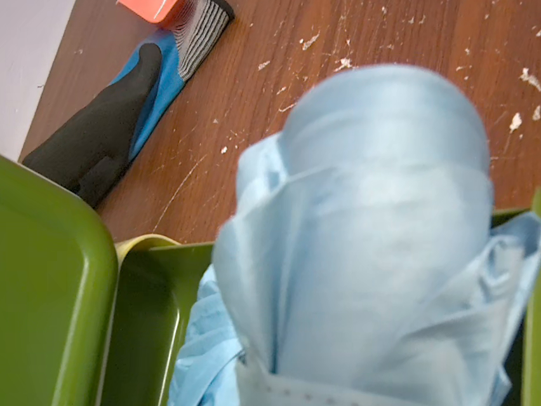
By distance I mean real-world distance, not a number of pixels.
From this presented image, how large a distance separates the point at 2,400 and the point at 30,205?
5.6 cm

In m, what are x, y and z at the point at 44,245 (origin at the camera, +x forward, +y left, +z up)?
(0.149, 0.071, -0.015)

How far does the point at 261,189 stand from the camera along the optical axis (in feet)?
0.244

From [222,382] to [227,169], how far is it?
167 millimetres

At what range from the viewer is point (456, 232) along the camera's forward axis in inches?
2.44

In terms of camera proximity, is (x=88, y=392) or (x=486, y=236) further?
(x=88, y=392)

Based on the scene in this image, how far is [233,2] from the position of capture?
0.360 metres

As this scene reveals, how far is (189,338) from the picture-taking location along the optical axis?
0.143 metres

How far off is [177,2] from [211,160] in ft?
0.436

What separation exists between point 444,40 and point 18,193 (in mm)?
192

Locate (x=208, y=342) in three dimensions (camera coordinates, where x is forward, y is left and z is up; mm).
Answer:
(138, 20, -44)

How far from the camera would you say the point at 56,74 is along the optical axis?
20.76 inches

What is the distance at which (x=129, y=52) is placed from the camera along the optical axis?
429mm

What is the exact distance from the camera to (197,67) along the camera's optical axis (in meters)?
0.354

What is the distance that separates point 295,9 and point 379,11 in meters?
0.068

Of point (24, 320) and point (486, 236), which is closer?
point (486, 236)

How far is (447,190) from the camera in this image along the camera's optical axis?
0.064m

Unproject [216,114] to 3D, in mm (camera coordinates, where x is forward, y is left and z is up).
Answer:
(314, 33, 51)

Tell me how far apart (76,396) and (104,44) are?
0.395 m

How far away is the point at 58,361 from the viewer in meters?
0.140
